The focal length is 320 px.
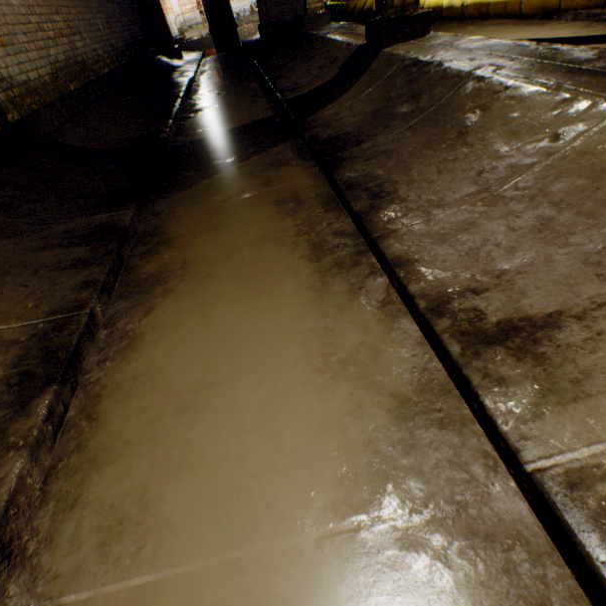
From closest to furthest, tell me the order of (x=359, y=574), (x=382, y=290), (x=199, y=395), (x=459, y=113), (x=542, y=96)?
(x=359, y=574) < (x=199, y=395) < (x=382, y=290) < (x=542, y=96) < (x=459, y=113)

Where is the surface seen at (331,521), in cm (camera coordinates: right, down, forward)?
(9, 67, 99)

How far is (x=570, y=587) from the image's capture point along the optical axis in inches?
31.8

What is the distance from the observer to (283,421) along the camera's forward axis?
4.08 feet

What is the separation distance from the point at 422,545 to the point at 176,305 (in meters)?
1.59

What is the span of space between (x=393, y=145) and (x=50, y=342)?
104 inches

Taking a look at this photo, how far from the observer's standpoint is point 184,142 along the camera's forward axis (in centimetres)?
434

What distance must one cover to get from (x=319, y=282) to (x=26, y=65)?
5.24m

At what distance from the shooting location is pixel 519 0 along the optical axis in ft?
14.5

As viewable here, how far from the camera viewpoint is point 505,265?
1.42m

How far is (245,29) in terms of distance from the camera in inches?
814

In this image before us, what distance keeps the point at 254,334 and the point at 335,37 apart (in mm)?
6390

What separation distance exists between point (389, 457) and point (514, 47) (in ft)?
11.8

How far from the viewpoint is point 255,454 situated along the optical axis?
3.84ft

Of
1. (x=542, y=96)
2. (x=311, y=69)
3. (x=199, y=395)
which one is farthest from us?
(x=311, y=69)

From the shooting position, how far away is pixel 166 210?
285 cm

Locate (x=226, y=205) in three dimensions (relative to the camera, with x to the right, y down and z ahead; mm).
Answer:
(-658, -833, 2703)

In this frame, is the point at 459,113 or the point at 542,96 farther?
the point at 459,113

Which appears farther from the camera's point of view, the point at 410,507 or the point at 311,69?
the point at 311,69

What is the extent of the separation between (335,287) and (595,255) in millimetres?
1096

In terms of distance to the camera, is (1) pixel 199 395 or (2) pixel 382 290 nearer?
(1) pixel 199 395

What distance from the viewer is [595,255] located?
4.28 feet

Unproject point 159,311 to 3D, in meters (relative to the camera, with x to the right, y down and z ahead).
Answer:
(-0.84, 0.05, 1.85)
